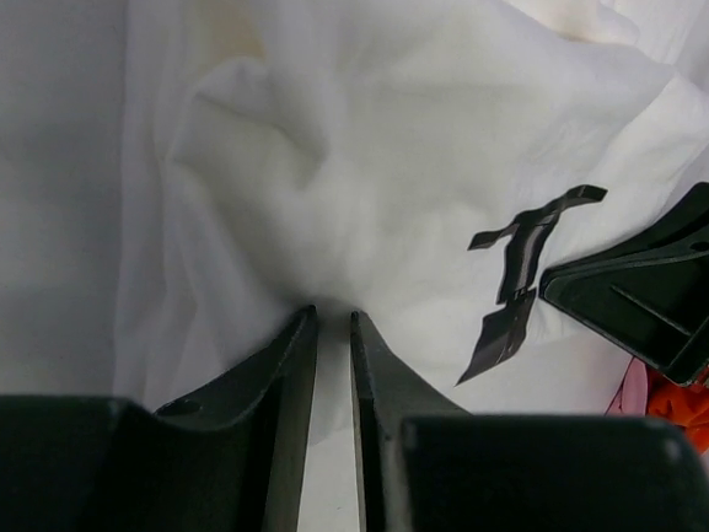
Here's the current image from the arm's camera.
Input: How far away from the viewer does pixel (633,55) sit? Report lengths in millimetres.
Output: 169
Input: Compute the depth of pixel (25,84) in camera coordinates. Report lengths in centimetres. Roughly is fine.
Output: 9
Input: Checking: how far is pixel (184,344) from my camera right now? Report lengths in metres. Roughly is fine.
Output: 0.13
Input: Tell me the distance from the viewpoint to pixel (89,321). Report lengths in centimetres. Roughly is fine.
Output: 11
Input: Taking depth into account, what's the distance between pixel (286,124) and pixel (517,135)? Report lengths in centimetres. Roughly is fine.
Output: 6
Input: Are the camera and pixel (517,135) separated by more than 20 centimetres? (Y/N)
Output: N
